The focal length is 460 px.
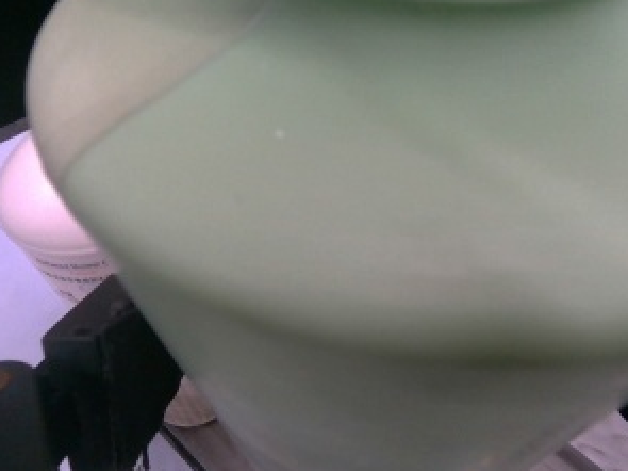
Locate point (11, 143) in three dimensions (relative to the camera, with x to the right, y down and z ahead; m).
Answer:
(-0.260, -0.079, 0.411)

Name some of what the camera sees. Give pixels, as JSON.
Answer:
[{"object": "green pump bottle", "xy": [422, 246]}]

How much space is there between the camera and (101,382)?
0.069 meters

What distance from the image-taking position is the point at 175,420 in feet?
0.841

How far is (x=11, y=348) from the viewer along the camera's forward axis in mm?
295

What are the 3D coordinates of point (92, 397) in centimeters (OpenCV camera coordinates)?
(-3.2, 2.4, 6.9)

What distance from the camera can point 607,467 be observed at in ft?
0.798

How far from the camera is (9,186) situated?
13.6 centimetres

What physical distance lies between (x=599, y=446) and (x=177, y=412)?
22.7 cm

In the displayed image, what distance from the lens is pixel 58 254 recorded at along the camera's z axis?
0.436ft

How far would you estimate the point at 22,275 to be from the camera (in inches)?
12.93

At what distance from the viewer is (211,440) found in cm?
25.9
